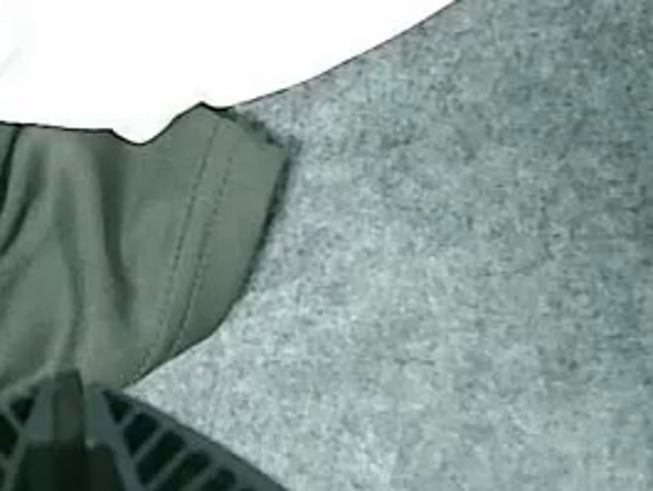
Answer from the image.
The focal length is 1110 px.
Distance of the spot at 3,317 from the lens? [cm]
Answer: 25.4 centimetres
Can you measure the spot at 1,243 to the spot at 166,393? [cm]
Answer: 5.5 centimetres
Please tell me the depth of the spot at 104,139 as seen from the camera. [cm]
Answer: 26.0 centimetres
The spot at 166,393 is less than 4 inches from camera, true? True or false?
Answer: false
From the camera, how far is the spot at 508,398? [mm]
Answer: 270 millimetres
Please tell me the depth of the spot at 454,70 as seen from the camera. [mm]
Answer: 271 millimetres
